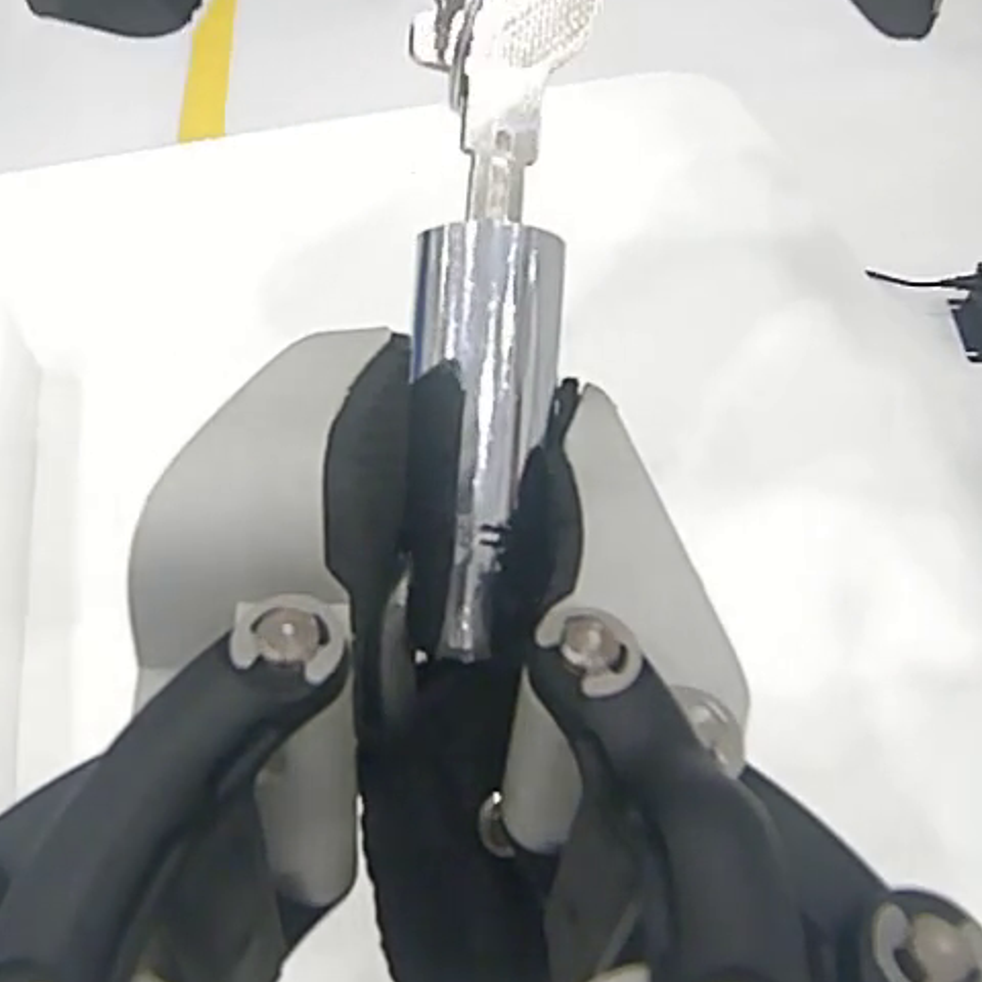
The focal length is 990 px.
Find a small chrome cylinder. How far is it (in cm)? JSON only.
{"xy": [483, 279], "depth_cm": 11.5}
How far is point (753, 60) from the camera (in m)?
1.99
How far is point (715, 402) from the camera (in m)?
0.45
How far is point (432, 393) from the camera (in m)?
0.11
